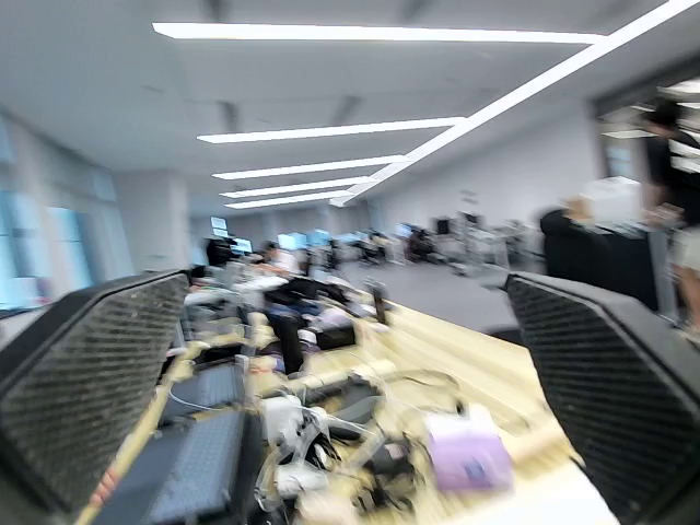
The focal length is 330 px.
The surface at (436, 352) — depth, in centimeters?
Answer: 103.0 cm
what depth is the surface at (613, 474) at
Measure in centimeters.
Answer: 5.4 cm
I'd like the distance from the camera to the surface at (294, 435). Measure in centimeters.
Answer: 60.3 cm
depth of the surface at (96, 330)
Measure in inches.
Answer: 2.6 in
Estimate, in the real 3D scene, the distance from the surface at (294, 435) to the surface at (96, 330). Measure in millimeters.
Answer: 610 mm
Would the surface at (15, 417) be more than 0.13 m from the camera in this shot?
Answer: no
